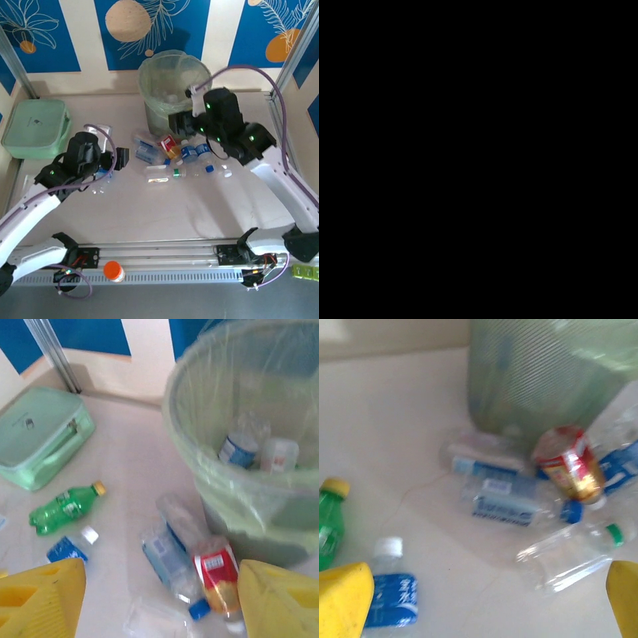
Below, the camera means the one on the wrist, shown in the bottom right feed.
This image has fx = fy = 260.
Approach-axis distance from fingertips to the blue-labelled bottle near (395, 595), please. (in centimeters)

10.4

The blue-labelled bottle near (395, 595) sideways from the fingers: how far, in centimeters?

left 8.8

